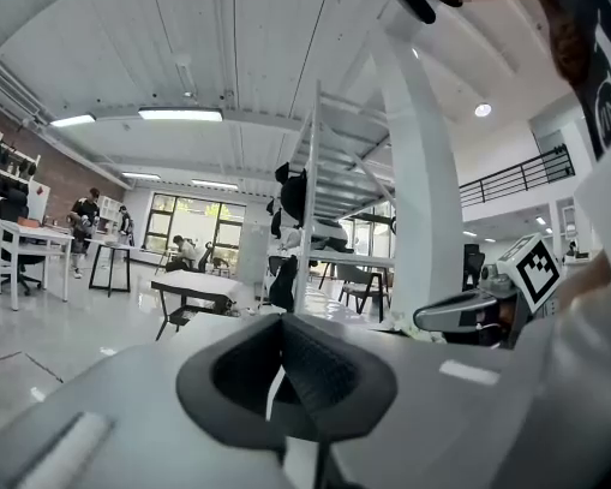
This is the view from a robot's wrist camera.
Operator: Is point column 133, row 186 farther from the camera than point column 309, row 78, or is it the other way around?
Robot: point column 133, row 186
Operator: Measure point column 191, row 177 to point column 309, row 66, straight line. In feet, please. A rough figure will do.
Robot: around 12 feet
Operator: Please determine how far apart point column 309, row 78 and point column 220, row 243 are. In feet, please. A rough figure will do.
Robot: around 13 feet
